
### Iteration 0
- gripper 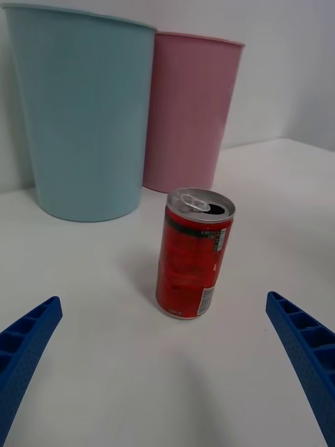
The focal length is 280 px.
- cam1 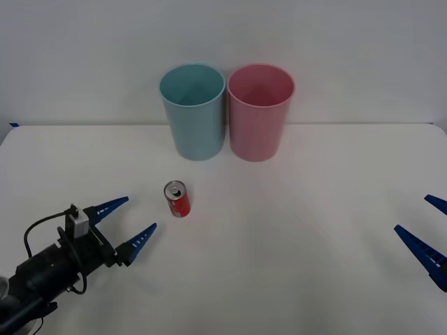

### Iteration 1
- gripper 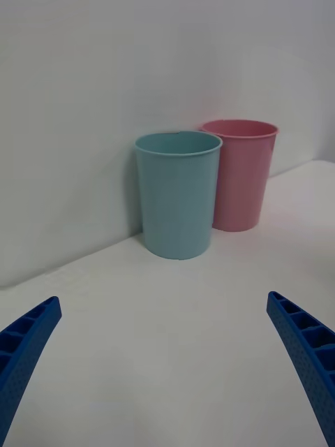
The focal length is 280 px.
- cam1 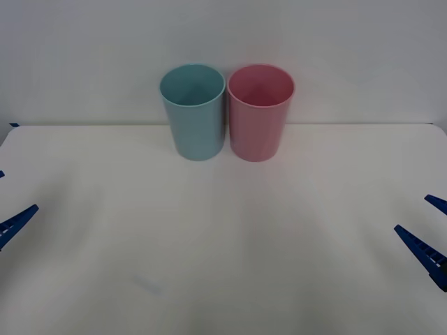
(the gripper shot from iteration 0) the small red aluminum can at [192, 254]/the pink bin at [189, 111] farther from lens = the pink bin
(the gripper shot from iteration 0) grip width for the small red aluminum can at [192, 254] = 1.9 in
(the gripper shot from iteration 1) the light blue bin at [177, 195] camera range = 19.2 in
